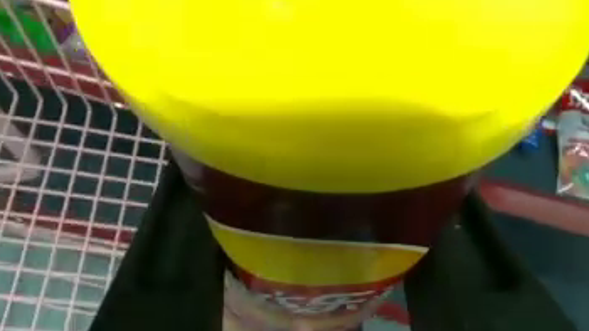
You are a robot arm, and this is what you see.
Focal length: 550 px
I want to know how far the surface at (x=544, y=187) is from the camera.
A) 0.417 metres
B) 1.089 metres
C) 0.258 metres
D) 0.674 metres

D

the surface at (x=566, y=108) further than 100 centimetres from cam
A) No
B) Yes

A

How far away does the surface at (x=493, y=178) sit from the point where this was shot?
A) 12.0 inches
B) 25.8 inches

B

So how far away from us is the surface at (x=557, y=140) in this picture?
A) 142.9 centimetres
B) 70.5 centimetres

B

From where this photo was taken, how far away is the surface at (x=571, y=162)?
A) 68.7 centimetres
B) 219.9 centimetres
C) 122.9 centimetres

A

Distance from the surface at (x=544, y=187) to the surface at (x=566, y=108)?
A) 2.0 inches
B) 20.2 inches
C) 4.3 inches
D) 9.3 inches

C

